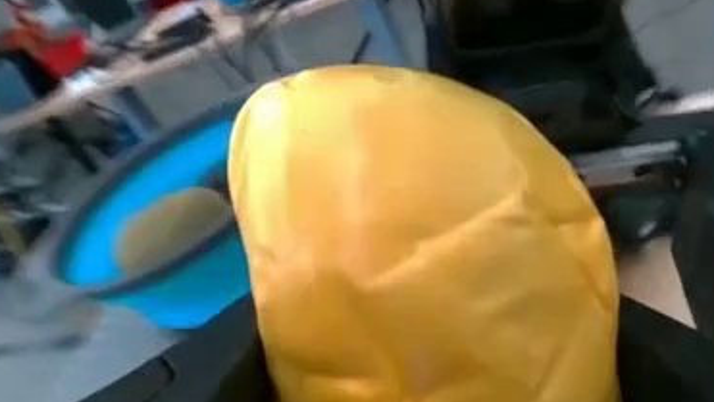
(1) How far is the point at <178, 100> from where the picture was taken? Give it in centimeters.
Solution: 379.3 cm
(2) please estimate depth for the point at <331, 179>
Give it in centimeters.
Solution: 7.9 cm
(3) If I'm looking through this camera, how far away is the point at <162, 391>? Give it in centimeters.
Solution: 6.6 cm
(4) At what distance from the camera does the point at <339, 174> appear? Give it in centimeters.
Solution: 8.0 cm
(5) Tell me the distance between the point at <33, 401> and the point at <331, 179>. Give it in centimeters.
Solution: 262.8 cm
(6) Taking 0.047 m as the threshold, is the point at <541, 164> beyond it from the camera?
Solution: yes
